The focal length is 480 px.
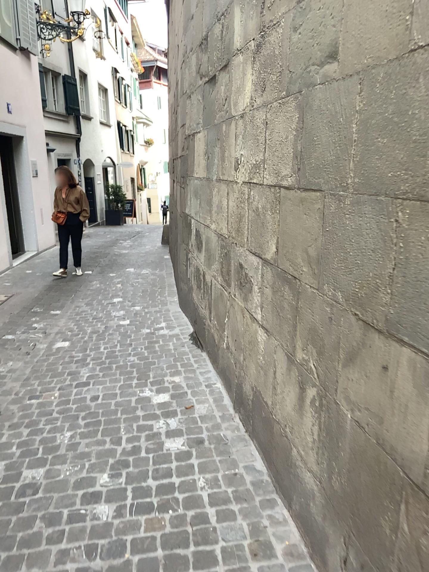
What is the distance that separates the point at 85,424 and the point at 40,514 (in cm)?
75

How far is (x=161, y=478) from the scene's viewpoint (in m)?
2.31

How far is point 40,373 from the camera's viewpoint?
3.59 m

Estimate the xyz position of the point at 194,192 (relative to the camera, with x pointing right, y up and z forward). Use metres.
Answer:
(-0.16, 0.73, 4.01)

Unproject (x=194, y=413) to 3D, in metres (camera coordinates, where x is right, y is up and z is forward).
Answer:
(-0.12, -0.81, 2.90)

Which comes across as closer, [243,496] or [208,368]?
[243,496]

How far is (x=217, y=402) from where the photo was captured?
303 centimetres

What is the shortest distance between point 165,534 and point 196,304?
230 centimetres

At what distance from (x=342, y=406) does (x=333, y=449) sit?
0.18 meters

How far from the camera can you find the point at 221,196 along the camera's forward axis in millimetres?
3102

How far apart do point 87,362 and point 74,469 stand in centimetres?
142

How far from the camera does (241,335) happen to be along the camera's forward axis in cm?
273

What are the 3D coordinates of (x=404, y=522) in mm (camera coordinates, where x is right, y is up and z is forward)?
(484, -616, 1211)

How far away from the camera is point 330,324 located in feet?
5.28

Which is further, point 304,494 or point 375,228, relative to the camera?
point 304,494

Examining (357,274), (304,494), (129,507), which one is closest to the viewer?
(357,274)

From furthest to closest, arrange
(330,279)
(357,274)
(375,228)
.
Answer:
1. (330,279)
2. (357,274)
3. (375,228)

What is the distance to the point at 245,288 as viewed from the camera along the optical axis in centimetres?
263

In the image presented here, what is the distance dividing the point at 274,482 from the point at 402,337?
1.29m

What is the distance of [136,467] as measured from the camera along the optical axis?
7.88 ft

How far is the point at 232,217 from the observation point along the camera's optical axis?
2.87m

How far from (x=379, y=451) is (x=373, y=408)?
11 cm
